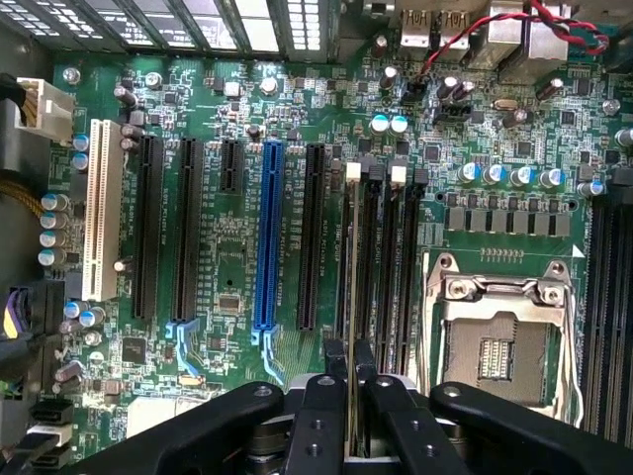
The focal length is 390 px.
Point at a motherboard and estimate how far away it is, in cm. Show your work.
Location: (304, 207)
Edges: (45, 256), (589, 248)
Span in pixels = √((589 - 45)² + (256 - 248)²) = 544 px
True span ≈ 26.7 cm
Distance = focal length · true span / span in pixels = 390 · 26.7 / 544 = 19.1 cm
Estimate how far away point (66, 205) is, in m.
0.193
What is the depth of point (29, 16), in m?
0.166
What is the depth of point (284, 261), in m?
0.195
